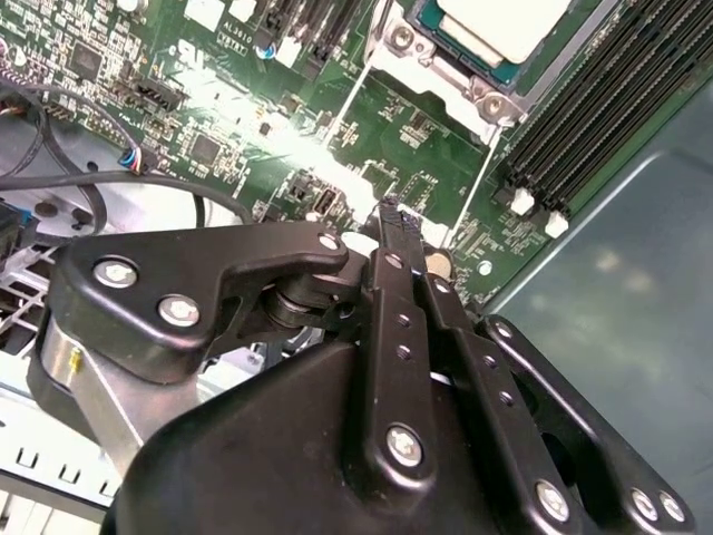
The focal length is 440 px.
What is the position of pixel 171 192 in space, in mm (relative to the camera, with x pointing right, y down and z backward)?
(-95, -38, -228)

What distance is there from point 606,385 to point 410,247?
0.518 feet

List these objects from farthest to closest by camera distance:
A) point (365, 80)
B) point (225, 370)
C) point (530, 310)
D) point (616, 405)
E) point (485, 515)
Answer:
point (616, 405), point (530, 310), point (365, 80), point (225, 370), point (485, 515)

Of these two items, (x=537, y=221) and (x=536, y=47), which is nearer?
(x=536, y=47)

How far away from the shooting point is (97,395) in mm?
67

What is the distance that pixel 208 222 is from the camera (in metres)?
0.24

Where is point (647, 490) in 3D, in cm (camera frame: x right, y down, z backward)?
(5.7, 4.4, -8.5)

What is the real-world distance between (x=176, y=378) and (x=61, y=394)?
0.077 ft

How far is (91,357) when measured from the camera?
68 mm

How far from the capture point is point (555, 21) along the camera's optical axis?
0.16 metres

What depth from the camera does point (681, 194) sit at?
0.544ft

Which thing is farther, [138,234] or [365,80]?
[365,80]

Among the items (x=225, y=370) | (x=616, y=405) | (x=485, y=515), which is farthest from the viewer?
(x=616, y=405)

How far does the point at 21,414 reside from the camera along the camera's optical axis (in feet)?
0.59

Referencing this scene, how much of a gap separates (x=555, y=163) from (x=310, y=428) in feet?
0.57

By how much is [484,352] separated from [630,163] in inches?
5.93

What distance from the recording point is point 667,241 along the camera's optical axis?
16.3cm

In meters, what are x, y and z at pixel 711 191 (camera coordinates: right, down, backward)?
(0.127, -0.026, -0.155)

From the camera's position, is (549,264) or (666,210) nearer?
(666,210)

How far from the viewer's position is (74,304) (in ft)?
0.21

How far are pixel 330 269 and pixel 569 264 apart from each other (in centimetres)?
13.7

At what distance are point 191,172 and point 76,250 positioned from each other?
148 mm

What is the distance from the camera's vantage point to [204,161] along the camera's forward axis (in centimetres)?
20.5
